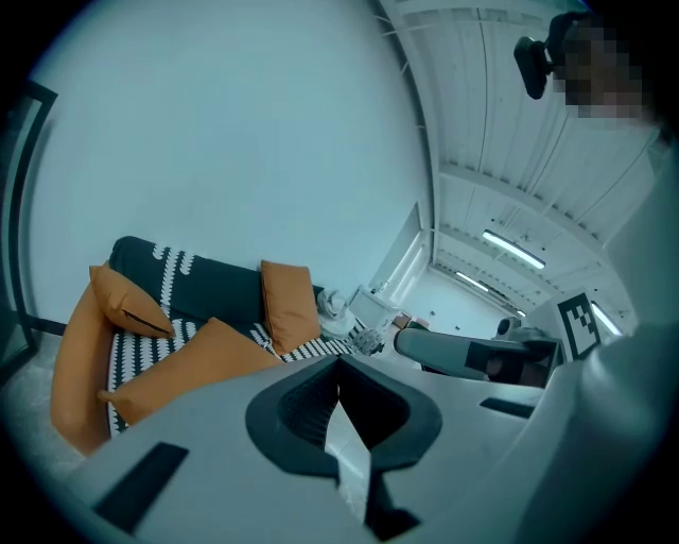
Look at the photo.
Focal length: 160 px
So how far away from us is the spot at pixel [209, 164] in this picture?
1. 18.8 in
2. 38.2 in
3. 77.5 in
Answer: 1
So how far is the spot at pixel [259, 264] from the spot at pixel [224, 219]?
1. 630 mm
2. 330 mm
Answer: 2
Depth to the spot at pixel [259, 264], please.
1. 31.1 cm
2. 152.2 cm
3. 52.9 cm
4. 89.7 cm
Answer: 4
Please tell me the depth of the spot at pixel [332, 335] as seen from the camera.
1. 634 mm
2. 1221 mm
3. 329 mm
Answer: 2
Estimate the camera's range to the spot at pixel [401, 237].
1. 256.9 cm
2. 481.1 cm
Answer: 1
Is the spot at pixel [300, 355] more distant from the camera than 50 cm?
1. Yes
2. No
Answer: 1
